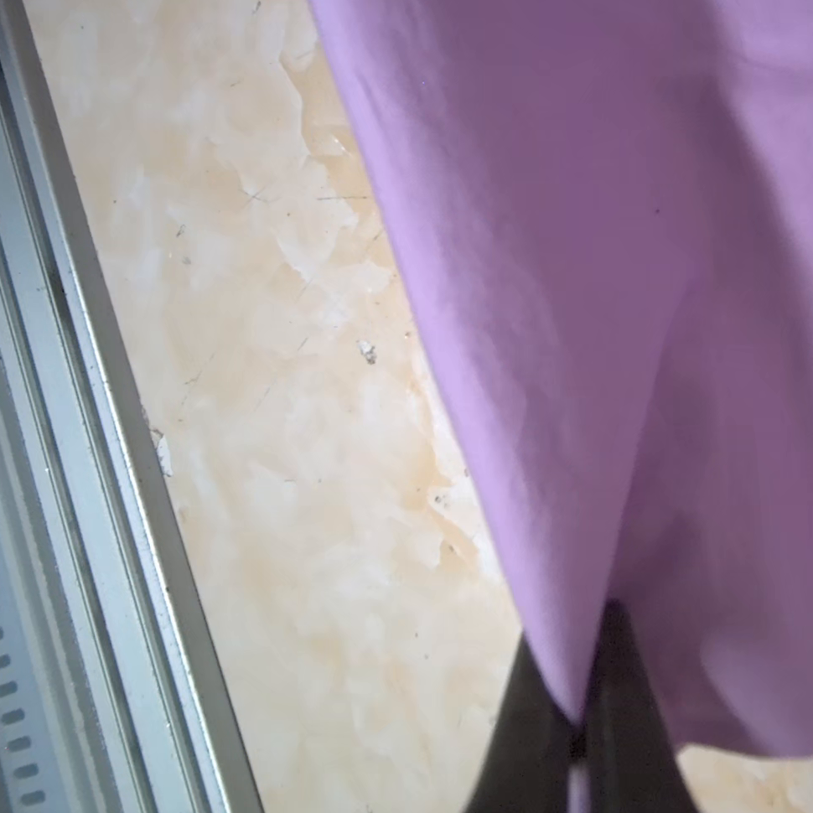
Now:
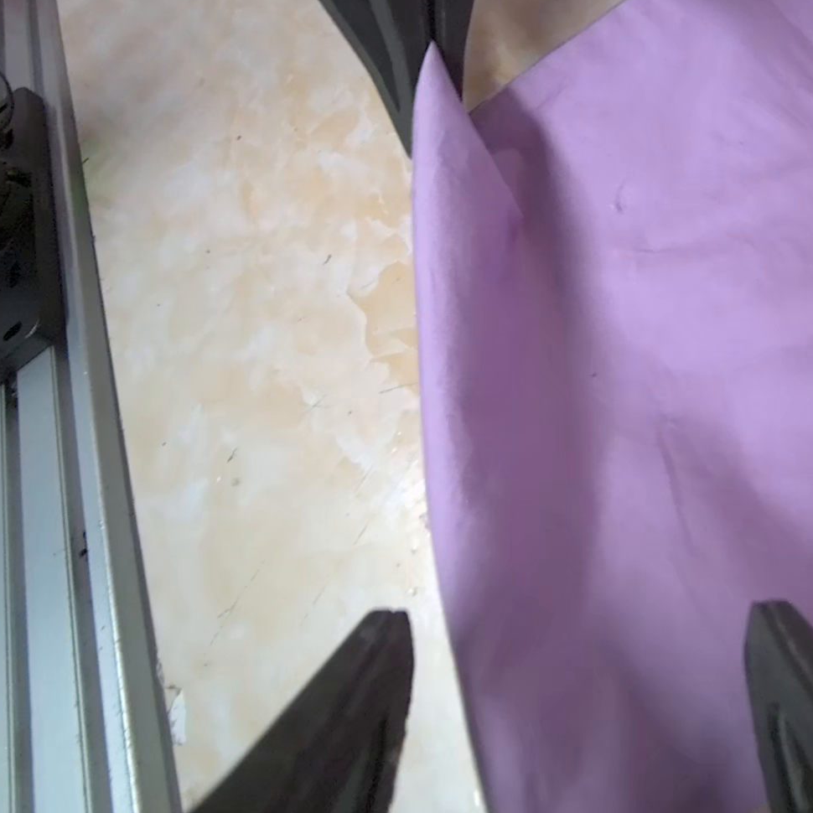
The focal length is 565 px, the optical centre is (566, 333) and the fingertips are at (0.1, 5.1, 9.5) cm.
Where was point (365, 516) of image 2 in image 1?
[307, 327]
